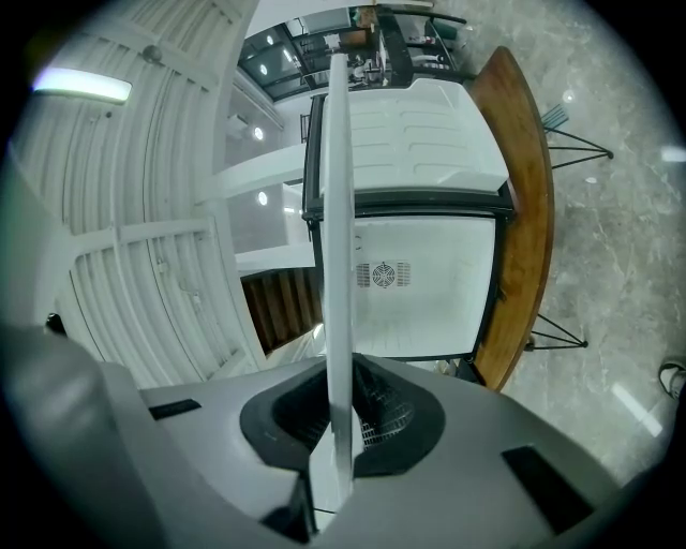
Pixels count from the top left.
Which is the more faraway one, the spot at x=211, y=179 or the spot at x=452, y=227?
A) the spot at x=452, y=227
B) the spot at x=211, y=179
Answer: B) the spot at x=211, y=179
The spot at x=417, y=134 — depth?
A) 0.2 m
B) 0.3 m
Answer: B) 0.3 m
Estimate how far from the lens the spot at x=214, y=236 is.
A) 1.4 m
B) 4.6 m
C) 8.1 m
D) 2.6 m
Answer: A) 1.4 m
Say the depth of the spot at x=255, y=182.
A) 4.5 m
B) 1.3 m
C) 1.9 m
D) 3.0 m
Answer: B) 1.3 m
Would you say the spot at x=460, y=167 is behind the spot at x=198, y=284, depth-wise, from the camera's view?
A) No
B) Yes
Answer: A) No
how far is it the spot at x=198, y=284 to the spot at x=417, y=134
A) 2.2 m
B) 1.5 m
Answer: A) 2.2 m
How much distance lies between the spot at x=452, y=227 and the spot at x=214, y=236, point to point?
A) 2.0 m
B) 2.8 m
Answer: A) 2.0 m
dist the spot at x=460, y=167 to the spot at x=255, y=182?
A) 1.6 m
B) 5.2 m
C) 2.9 m
Answer: A) 1.6 m
